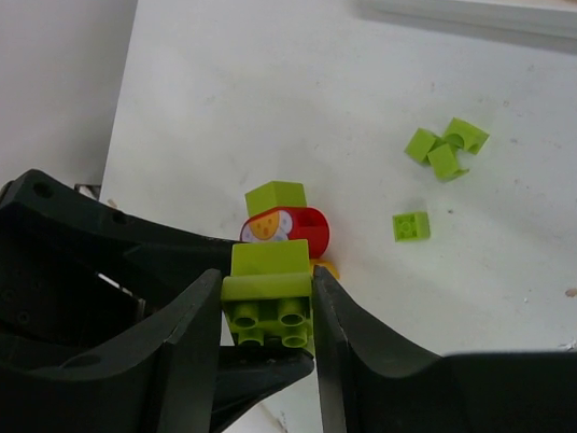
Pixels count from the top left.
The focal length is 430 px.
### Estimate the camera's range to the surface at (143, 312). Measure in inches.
8.2 inches

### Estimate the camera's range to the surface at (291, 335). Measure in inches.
6.1 inches

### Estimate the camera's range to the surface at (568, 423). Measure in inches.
1.2 inches

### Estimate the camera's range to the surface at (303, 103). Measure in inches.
12.6 inches

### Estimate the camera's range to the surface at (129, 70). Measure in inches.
20.8 inches

